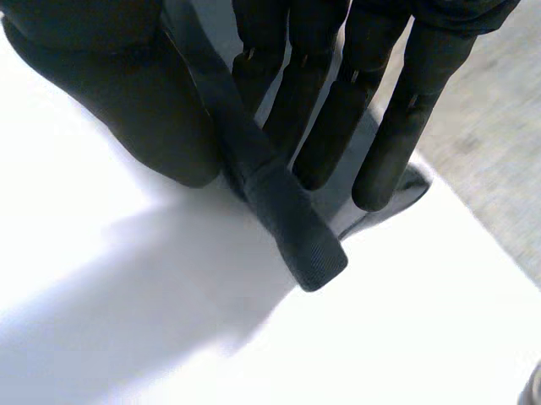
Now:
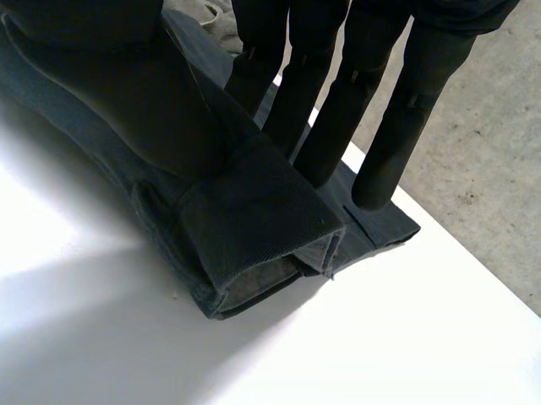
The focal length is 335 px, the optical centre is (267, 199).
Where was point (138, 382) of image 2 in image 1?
out of view
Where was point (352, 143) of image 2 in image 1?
hidden
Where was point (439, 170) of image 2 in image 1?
[442, 110]
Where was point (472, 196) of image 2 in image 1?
[474, 141]
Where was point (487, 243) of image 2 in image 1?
[483, 195]
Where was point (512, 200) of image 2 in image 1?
[520, 148]
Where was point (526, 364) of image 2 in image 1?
[484, 330]
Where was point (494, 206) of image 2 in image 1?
[497, 153]
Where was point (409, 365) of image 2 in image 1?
[315, 338]
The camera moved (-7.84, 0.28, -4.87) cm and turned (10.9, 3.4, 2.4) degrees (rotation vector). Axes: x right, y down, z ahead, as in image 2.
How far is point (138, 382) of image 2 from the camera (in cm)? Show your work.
Match in image 1: out of view, so can't triangulate
Depth ≈ 12.9 cm
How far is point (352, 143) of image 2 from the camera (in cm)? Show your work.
Match in image 1: hidden, so can't triangulate
Depth ≈ 72.0 cm
